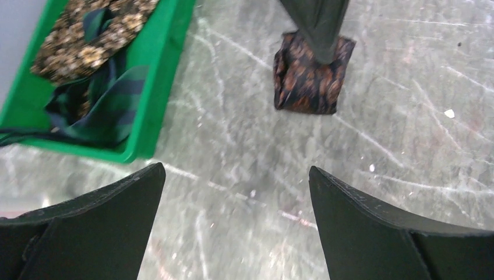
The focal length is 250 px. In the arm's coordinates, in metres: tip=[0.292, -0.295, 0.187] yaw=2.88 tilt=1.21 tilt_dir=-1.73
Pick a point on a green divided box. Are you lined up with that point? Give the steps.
Green divided box: at (21, 104)
Spot straight below the gripper: (276, 197)
Gap right in the image ≈ -0.375 m
Gap up in the image ≈ 0.135 m
Image right, in the arm's axes = (cos(yaw), sin(yaw)) = (cos(2.88), sin(2.88)) = (-0.966, 0.259)
Image up, in the arm's axes = (-sin(yaw), cos(yaw)) = (-0.259, -0.966)
Move = gap right · image right + gap up · image up = -0.375 · (-0.966, 0.259) + 0.135 · (-0.259, -0.966) = (0.327, -0.228) m
New position = tip + move = (0.292, -0.295) + (0.327, -0.228) = (0.619, -0.523) m
Distance to move = √(0.327² + (-0.228)²) = 0.399 m
Lined up (within 0.02 m)? 0.399 ≥ 0.02, so no
